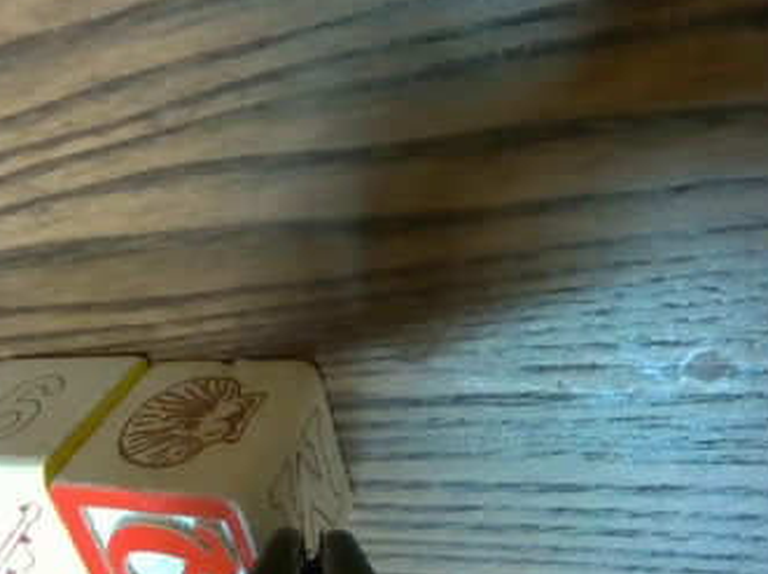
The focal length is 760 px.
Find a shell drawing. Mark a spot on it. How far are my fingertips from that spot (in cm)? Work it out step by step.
Where the fingertips would meet: pixel (307, 571), depth ≈ 9.5 cm
Shell drawing: pixel (199, 414), depth ≈ 10.8 cm
Forward = object depth - fingertip depth = 10.8 - 9.5 = 1.3 cm
Right of the fingertips ≈ -1.5 cm
Down from the fingertips ≈ -1.8 cm
Total distance = √(forward² + right² + down²) = √(1.3² + (-1.5)² + (-1.8)²) = 2.7 cm
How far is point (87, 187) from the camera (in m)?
0.113
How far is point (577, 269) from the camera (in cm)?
9.4
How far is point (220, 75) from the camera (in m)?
0.097
